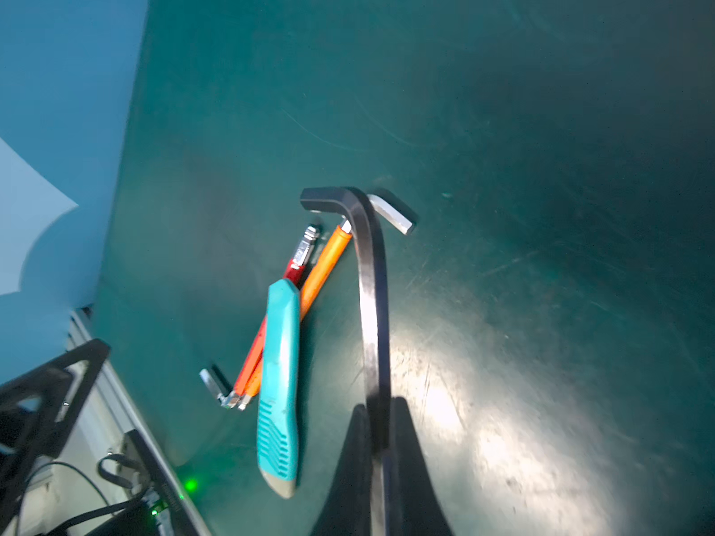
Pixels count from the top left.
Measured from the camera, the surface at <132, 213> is 358 mm away.
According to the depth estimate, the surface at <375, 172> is 187 mm from the camera.
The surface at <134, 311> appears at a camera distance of 366 mm.
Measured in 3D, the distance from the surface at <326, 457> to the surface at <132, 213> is 333 mm.
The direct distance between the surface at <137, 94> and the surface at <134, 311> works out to 232 mm.
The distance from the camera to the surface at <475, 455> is 167 mm.
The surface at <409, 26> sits 169 mm from the camera.
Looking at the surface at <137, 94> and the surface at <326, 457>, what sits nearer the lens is the surface at <326, 457>.
